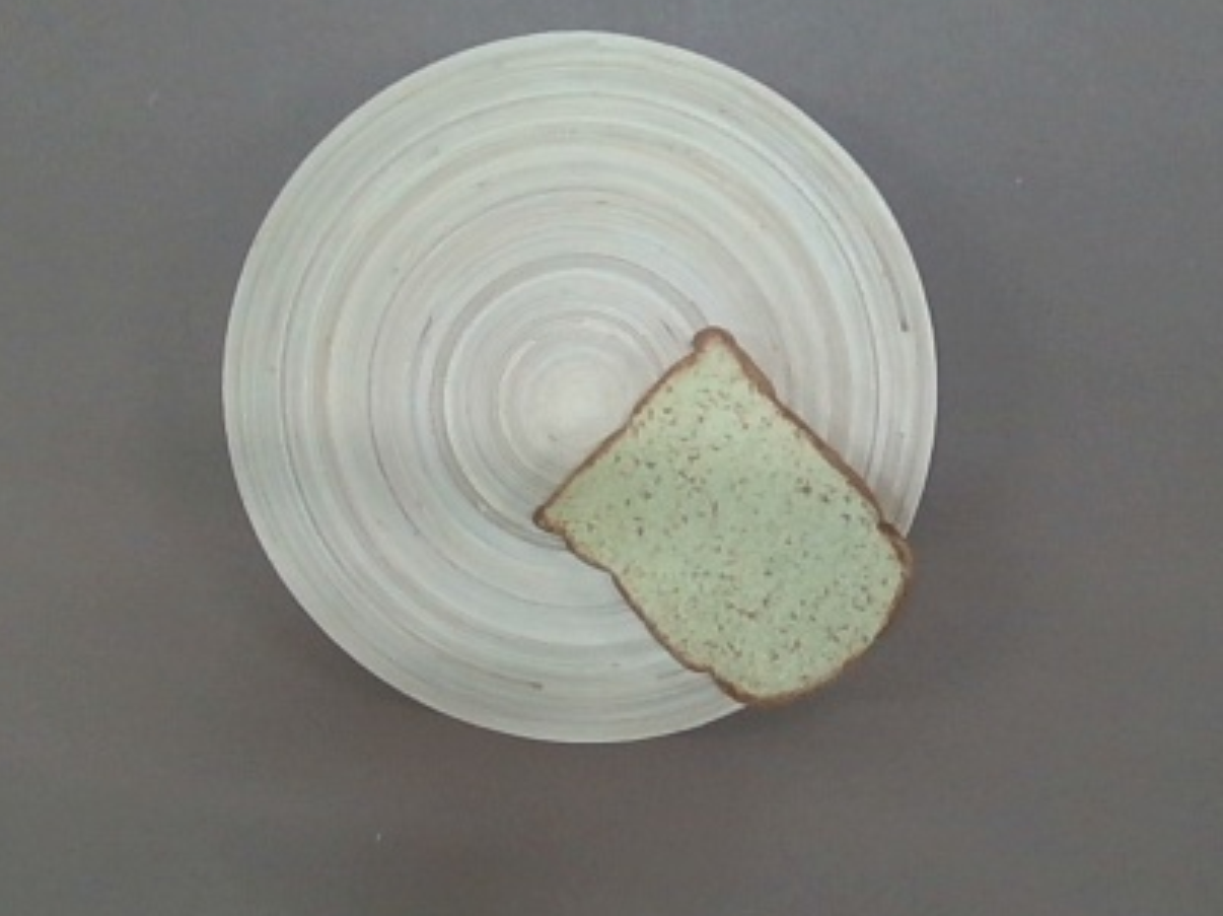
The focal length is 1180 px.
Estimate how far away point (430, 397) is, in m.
0.523
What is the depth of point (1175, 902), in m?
0.597
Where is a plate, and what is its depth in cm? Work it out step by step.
Location: (512, 238)
Opposite edges: (336, 637), (811, 119)
Size in the image = sqrt((811 - 336)**2 + (637 - 119)**2) = 703 px
Real size ~ 29.9 cm
Depth = focal length * real size / size in the image = 1180 * 29.9 / 703 = 50.2 cm
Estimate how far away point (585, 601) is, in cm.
54.4
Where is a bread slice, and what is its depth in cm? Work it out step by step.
Location: (762, 564)
Opposite edges: (627, 422), (865, 650)
Size in the image = sqrt((865 - 627)**2 + (650 - 422)**2) = 330 px
Real size ~ 13.9 cm
Depth = focal length * real size / size in the image = 1180 * 13.9 / 330 = 49.7 cm
